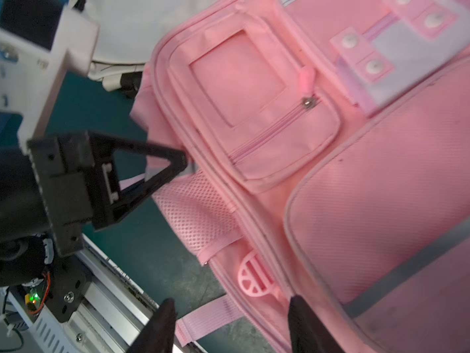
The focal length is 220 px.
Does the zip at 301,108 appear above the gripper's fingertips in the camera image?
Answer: Yes.
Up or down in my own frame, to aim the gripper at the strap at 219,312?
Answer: In gripper coordinates, pointing straight at the strap at 219,312 requires the gripper to move down.
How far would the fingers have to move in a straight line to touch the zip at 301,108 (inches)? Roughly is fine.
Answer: The zip at 301,108 is 7 in away.
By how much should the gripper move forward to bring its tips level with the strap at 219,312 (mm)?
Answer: Roughly 107 mm ahead of the tips.
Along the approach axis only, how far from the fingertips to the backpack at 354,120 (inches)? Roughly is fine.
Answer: Approximately 6 in.
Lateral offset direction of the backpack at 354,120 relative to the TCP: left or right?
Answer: From what I can see, right.
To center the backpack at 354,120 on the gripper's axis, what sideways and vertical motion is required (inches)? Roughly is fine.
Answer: Move the gripper 5 in to the right and 2 in up.
